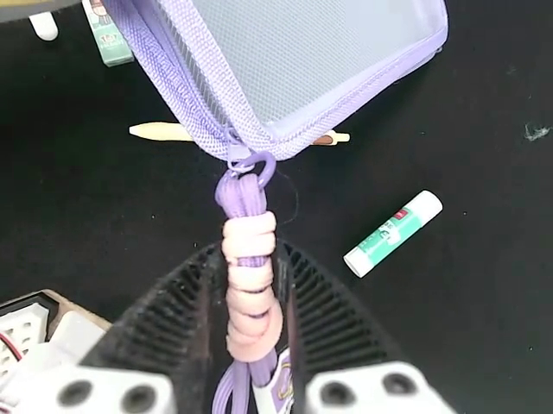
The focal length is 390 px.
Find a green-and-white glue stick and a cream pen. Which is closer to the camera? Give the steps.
Green-and-white glue stick: at (393, 233), depth: about 29.9 cm
Cream pen: at (155, 131), depth: about 24.7 cm
Depths: 24.7 < 29.9
Closer: cream pen
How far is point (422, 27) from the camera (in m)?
0.283
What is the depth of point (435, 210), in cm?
30.9
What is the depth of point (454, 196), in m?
0.322
